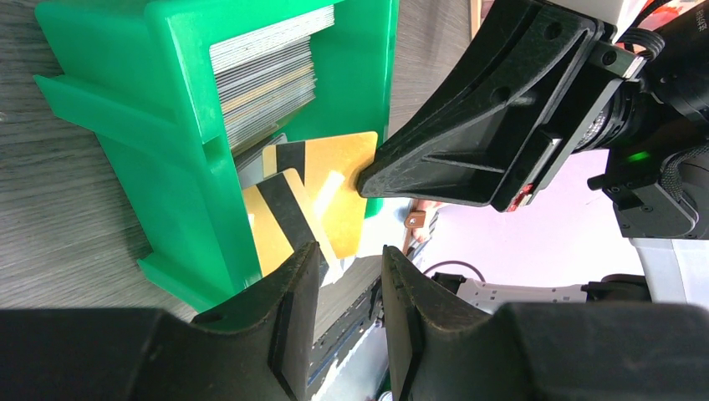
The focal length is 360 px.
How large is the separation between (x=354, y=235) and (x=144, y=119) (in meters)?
0.13

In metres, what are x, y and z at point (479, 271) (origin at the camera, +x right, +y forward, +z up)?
(0.324, 0.934, -0.179)

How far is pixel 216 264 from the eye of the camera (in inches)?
5.53

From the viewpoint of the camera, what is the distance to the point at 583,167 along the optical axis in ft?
2.52

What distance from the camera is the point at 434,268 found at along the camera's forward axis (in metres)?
0.99

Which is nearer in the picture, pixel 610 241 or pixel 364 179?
pixel 364 179

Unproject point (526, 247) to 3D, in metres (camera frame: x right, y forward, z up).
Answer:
(0.414, 0.866, -0.108)

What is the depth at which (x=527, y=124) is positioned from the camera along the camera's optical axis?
17.5cm

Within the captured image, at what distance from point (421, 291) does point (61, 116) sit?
133 mm

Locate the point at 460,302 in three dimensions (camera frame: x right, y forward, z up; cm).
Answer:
(2.4, 8.2, -2.3)

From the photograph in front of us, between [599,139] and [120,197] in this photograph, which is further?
[599,139]

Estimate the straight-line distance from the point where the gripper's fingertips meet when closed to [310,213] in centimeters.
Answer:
3.6

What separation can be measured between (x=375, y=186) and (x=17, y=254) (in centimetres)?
14.5

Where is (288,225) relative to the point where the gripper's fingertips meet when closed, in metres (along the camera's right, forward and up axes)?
(-0.029, 0.025, 0.007)

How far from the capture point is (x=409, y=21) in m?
0.38

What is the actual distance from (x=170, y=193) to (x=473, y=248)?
35.17 inches

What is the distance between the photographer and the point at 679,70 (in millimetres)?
184

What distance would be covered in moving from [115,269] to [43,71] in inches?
3.53

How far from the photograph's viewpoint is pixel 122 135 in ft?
0.35

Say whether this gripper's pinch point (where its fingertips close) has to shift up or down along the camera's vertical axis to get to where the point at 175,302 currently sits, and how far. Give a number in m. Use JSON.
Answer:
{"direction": "down", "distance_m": 0.040}

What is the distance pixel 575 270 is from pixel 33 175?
948mm

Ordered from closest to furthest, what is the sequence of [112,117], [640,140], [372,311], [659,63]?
1. [112,117]
2. [659,63]
3. [640,140]
4. [372,311]

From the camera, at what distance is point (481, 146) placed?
192 mm

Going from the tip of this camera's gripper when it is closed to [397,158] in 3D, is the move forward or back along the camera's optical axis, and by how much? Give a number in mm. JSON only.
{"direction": "forward", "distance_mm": 24}

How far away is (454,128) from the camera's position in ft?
0.56

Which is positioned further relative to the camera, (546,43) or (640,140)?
(640,140)

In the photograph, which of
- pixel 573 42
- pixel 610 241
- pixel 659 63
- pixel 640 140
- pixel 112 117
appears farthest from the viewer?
pixel 610 241
